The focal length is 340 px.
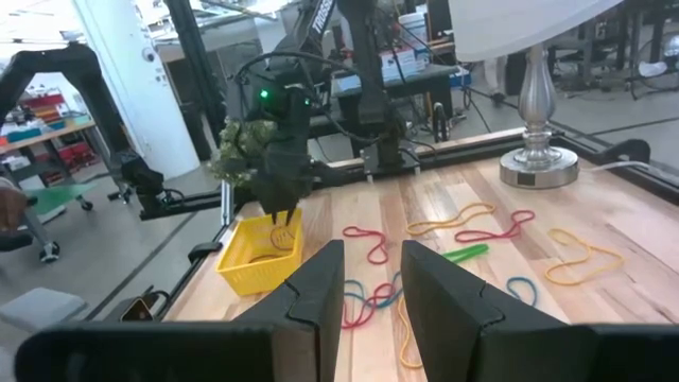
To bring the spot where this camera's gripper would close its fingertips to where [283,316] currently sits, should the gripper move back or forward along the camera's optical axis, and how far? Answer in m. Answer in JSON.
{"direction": "back", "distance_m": 0.049}

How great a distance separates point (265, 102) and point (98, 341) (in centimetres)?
46.4

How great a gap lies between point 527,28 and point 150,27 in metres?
4.17

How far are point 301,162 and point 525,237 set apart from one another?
0.34 metres

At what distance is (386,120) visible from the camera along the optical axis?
2.410 feet

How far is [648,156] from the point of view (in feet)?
1.95

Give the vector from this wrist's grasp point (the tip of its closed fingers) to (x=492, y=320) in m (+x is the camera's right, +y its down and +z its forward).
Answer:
(0.016, 0.004, -0.050)

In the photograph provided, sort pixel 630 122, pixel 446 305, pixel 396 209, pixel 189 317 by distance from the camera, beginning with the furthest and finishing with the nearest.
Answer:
pixel 630 122
pixel 396 209
pixel 189 317
pixel 446 305

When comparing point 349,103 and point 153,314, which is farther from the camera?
point 349,103

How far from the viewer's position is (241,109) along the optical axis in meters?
0.47

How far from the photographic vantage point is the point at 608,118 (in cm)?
312.9

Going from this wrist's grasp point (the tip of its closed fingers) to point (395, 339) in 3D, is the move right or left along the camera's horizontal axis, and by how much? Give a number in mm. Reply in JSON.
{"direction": "right", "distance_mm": 46}

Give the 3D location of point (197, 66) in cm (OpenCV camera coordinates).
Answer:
(-31.7, -28.1, 75.7)

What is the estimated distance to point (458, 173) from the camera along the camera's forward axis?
72.1 centimetres

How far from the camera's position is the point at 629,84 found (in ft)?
12.00

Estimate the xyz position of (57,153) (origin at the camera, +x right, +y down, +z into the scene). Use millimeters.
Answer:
(-2945, -419, 3542)

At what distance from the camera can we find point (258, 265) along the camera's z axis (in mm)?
451

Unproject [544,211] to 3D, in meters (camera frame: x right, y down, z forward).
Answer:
(0.310, 0.028, 0.522)

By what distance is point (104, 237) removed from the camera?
304.5cm

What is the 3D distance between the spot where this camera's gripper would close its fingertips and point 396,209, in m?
0.53

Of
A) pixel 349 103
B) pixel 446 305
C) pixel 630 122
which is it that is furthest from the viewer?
pixel 630 122

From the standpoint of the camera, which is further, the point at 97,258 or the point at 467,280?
the point at 97,258

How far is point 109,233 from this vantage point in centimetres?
307.6

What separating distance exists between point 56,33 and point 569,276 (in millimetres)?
4933

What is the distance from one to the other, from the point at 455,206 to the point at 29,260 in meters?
3.70

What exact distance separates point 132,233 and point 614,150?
3318 millimetres
